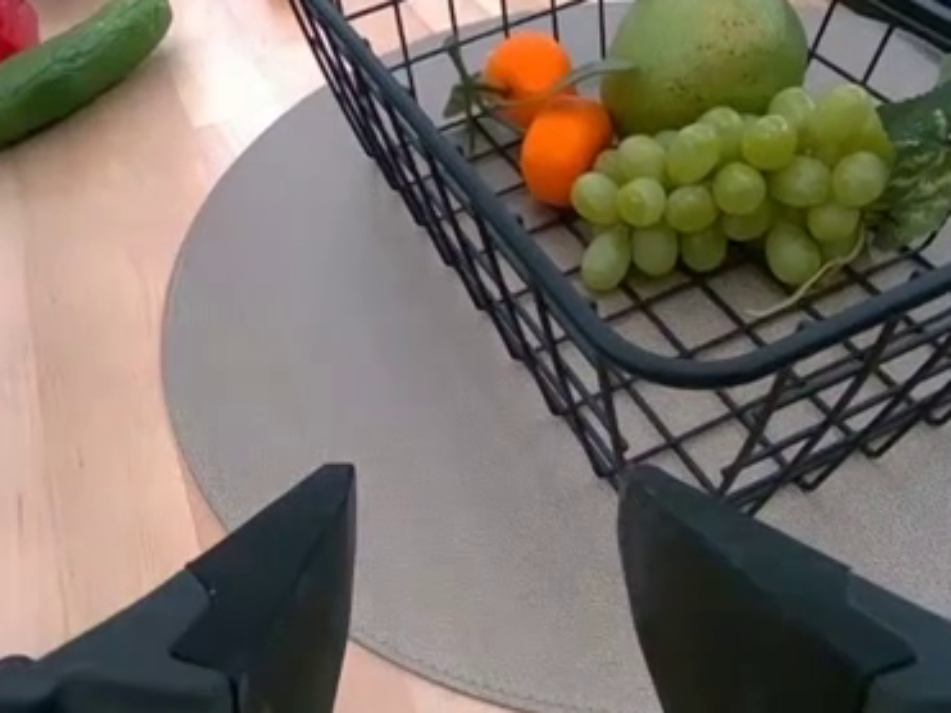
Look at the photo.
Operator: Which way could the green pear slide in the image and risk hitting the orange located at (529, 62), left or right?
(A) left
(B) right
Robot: A
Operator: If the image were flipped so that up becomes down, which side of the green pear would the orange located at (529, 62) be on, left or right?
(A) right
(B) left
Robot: B
